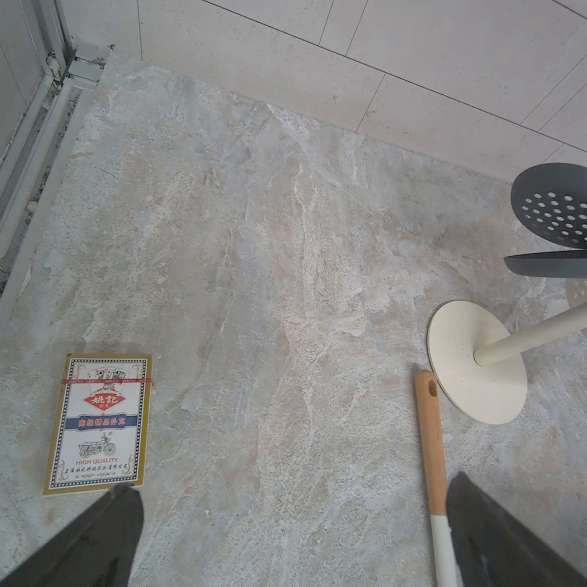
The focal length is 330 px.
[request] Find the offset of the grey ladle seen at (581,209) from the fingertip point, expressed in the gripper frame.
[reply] 24.0 cm to the right, then 3.3 cm up, then 21.8 cm forward.
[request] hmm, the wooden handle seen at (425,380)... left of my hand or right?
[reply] Right.
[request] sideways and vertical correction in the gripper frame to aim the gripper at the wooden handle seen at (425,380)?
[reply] 13.0 cm to the right, then 12.3 cm down.
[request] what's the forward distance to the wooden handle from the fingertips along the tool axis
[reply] 20.2 cm.
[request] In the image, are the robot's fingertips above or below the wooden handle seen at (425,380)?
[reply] Below.
